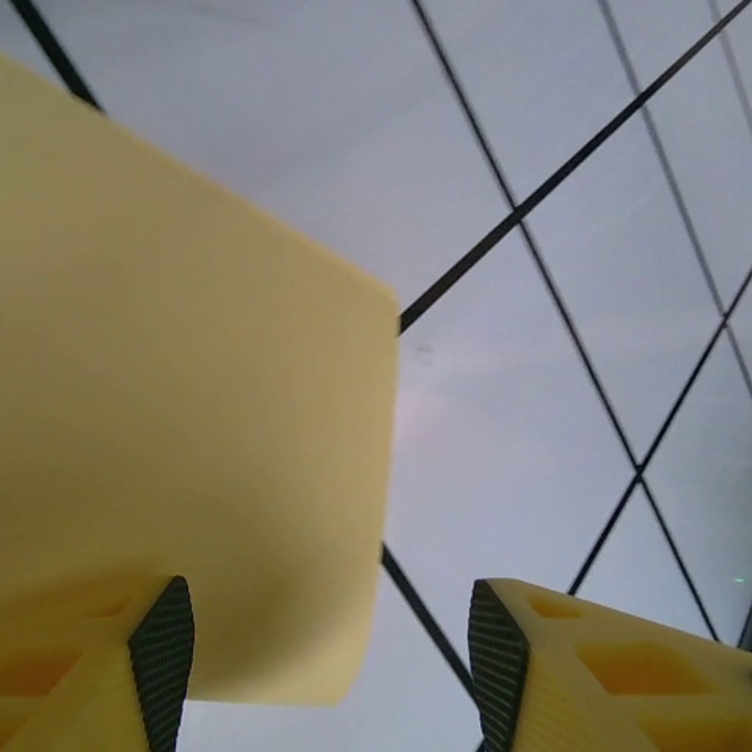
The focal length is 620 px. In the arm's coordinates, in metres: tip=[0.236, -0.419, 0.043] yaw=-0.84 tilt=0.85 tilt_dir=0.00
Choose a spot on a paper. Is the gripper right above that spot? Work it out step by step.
Paper: at (90, 393)
Going straight down, the gripper lands at: (226, 574)
Error right in the picture ≈ -0.027 m
Error up in the picture ≈ 0.034 m
Picture right, in the arm's axes = (cos(yaw), sin(yaw)) = (cos(-0.84), sin(-0.84)) = (0.667, -0.745)
Picture up, in the arm's axes = (-sin(yaw), cos(yaw)) = (0.745, 0.667)
Move = error right · picture right + error up · picture up = -0.027 · (0.667, -0.745) + 0.034 · (0.745, 0.667) = (0.007, 0.043) m
Target = tip + move = (0.236, -0.419) + (0.007, 0.043) = (0.243, -0.376) m
Length of the move = √(0.007² + 0.043²) = 0.044 m
Lined up (within 0.02 m)? 0.044 ≥ 0.02, so no
